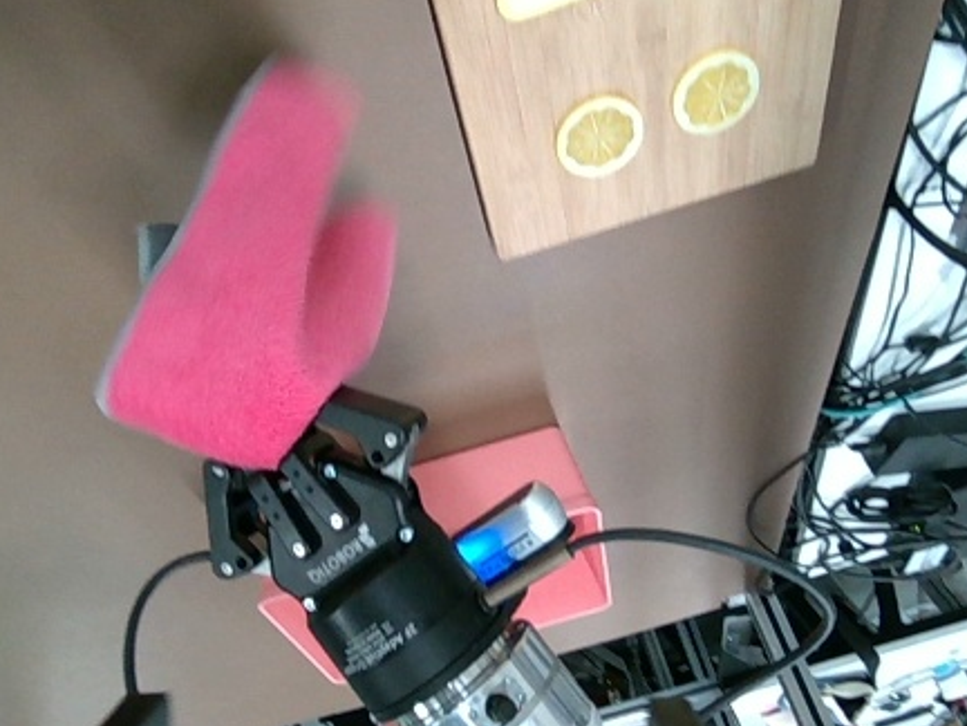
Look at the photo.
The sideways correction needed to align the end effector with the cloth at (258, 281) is 7 centimetres left.
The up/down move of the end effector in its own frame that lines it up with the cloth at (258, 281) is 9 centimetres up.
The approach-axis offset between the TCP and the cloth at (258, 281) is 17 centimetres.
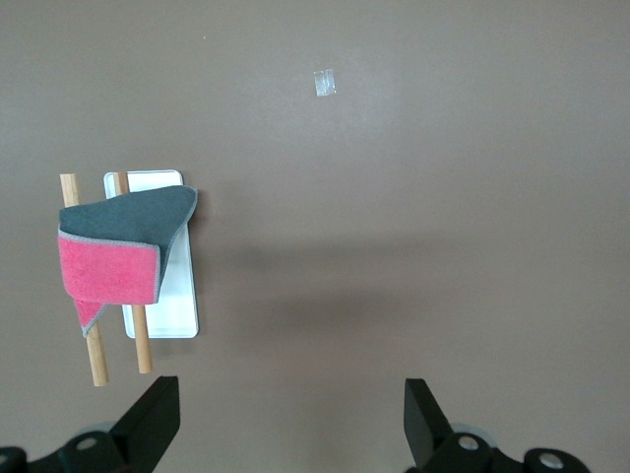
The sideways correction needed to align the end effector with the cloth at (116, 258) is 20 centimetres left.
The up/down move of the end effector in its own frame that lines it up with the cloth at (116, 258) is 2 centimetres up.
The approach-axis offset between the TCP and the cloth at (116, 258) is 24 centimetres.
